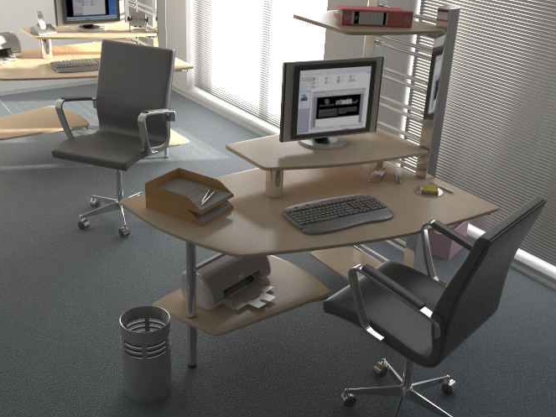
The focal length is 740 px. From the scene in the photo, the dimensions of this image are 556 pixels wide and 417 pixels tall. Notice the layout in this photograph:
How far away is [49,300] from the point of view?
3903 millimetres

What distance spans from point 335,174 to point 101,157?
1432 millimetres

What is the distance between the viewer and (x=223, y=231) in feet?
10.2

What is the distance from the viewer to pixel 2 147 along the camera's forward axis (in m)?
5.84

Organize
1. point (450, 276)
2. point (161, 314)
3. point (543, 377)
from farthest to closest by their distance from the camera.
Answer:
1. point (450, 276)
2. point (543, 377)
3. point (161, 314)

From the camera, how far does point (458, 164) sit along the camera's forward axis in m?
4.73

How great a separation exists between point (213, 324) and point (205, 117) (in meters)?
3.70

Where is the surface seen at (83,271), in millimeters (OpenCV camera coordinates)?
(-1085, 352, 4187)

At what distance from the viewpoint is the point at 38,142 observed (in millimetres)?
5971

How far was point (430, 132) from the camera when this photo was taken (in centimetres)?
361

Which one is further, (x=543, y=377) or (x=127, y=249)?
(x=127, y=249)

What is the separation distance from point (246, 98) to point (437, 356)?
13.8ft

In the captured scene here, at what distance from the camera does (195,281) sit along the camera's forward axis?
325 centimetres

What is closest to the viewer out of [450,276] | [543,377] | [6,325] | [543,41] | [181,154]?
[543,377]

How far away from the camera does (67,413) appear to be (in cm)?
313

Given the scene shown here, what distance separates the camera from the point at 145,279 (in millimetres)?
4132

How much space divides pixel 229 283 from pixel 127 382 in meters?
0.62

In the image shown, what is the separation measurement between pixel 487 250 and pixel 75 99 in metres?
2.94

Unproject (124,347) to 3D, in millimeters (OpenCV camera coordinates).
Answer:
(-641, 583, 3118)

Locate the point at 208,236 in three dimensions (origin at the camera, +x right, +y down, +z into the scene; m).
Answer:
(-0.28, 0.11, 3.05)

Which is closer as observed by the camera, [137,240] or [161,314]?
[161,314]

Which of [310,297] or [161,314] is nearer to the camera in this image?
[161,314]

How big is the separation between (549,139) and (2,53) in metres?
3.76
